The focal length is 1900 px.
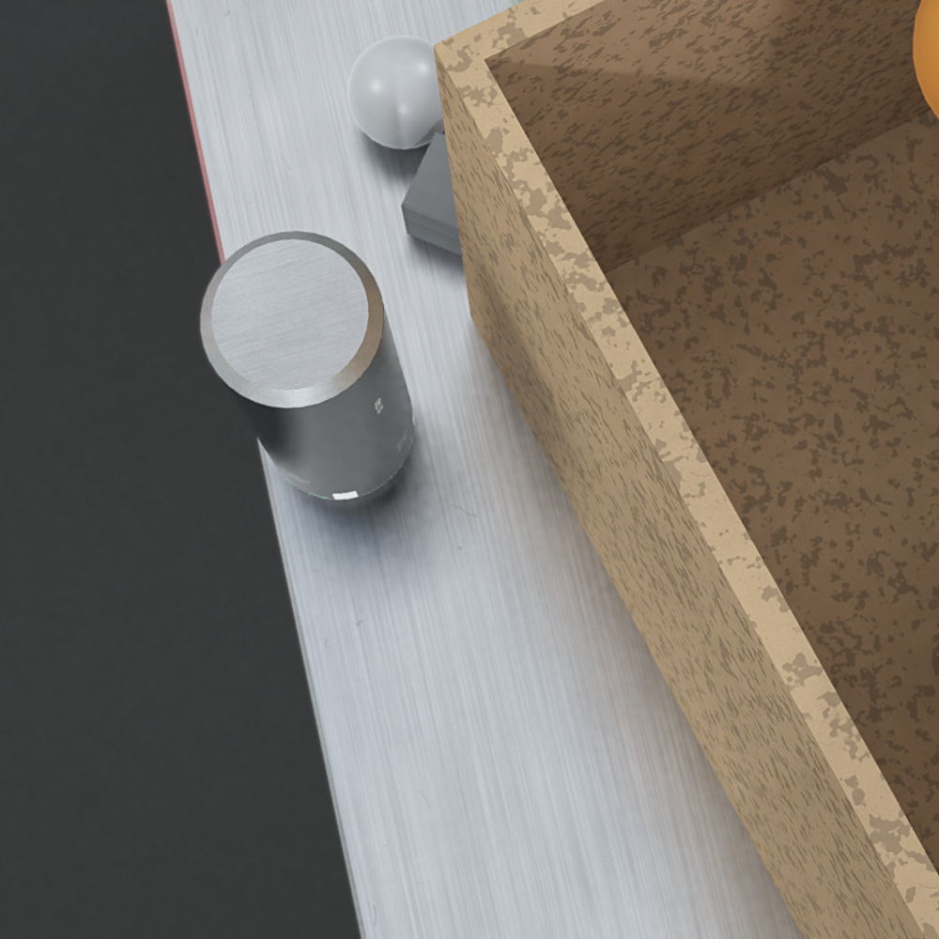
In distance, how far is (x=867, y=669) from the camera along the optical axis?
643 mm

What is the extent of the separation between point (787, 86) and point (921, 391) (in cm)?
13.2

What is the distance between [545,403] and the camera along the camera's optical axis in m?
0.596

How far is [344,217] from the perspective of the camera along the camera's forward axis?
69.0cm

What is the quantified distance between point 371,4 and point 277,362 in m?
0.223

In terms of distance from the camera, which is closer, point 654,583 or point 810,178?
point 654,583

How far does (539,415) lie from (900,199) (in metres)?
0.162

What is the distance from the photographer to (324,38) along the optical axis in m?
0.706

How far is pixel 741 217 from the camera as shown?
2.232ft

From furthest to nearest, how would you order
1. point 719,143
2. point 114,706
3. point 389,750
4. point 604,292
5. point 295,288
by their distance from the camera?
point 114,706
point 389,750
point 719,143
point 295,288
point 604,292

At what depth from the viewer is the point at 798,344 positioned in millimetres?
669

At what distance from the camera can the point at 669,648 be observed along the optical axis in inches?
23.40

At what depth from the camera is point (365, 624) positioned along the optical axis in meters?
0.656

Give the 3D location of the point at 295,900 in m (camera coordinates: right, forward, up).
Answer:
(-0.124, 1.358, -0.308)

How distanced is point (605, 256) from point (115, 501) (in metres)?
0.837

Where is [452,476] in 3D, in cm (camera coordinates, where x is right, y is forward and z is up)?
(-0.6, 66.7, -0.2)

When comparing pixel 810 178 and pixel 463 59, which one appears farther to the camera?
pixel 810 178

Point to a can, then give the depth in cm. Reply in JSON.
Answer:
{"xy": [311, 361], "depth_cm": 53.8}
